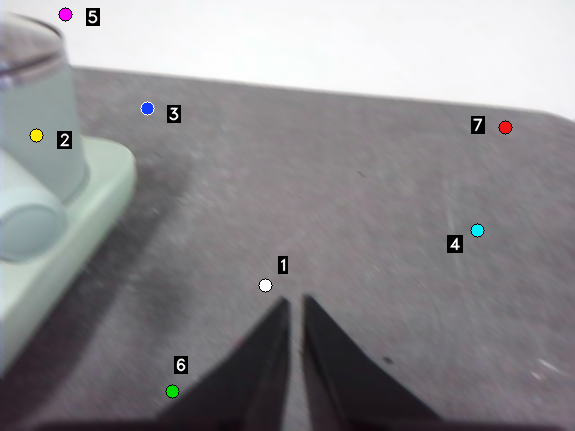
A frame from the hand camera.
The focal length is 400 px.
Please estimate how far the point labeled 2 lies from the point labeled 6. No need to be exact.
0.16 m

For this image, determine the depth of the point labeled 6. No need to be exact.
0.22 m

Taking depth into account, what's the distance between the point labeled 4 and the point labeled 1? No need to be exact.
0.21 m

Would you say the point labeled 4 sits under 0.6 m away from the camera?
Yep

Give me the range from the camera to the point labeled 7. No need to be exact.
0.62 m

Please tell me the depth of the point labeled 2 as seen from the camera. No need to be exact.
0.22 m

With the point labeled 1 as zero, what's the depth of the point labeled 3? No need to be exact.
0.26 m

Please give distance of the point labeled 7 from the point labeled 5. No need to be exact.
0.71 m

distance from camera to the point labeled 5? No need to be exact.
0.64 m

